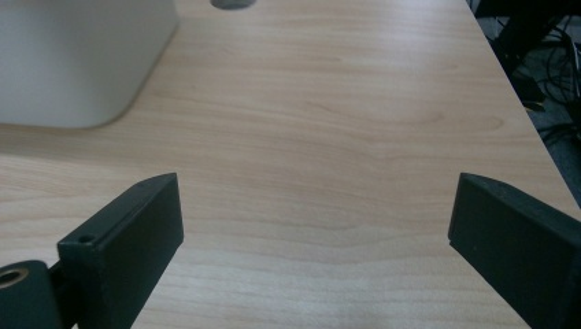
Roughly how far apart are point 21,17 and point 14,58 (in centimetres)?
2.7

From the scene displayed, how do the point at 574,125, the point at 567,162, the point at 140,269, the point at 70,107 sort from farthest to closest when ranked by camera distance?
the point at 574,125 > the point at 567,162 > the point at 70,107 > the point at 140,269

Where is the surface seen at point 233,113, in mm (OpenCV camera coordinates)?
(-40, -37, 214)

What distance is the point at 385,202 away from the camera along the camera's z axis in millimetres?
173

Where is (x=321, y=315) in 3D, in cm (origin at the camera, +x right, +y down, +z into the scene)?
(1.5, 7.0, 13.7)

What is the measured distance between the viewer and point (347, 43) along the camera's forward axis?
26.9 centimetres

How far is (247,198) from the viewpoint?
0.173 m

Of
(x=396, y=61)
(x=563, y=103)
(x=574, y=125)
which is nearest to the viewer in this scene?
(x=396, y=61)

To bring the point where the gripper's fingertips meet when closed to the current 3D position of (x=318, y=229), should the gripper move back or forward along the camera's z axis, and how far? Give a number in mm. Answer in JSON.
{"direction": "forward", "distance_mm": 50}

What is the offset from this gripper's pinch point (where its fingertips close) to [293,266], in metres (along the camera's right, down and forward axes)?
(-0.007, 0.043, 0.038)

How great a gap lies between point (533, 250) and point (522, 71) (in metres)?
1.464

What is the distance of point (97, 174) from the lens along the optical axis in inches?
7.16

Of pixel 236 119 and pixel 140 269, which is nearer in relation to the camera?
pixel 140 269

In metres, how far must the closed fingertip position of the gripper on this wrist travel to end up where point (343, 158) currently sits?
0.084

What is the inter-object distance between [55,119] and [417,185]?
234 millimetres

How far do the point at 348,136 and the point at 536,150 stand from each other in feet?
0.411

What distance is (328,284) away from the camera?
145 millimetres

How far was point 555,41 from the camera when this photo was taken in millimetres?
1244

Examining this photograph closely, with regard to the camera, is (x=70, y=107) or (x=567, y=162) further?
(x=567, y=162)

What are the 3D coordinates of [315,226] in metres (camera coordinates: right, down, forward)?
(0.015, 0.034, 0.163)

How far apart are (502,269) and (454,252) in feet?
0.295

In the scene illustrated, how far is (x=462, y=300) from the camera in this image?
0.142m

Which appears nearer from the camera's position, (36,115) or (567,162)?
(36,115)

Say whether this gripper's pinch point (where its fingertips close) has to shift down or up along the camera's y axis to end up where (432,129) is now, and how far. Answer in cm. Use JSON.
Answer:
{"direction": "up", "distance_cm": 3.3}

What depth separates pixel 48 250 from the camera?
0.154 meters

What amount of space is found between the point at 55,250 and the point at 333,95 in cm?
19.8

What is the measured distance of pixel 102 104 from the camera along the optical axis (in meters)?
0.193
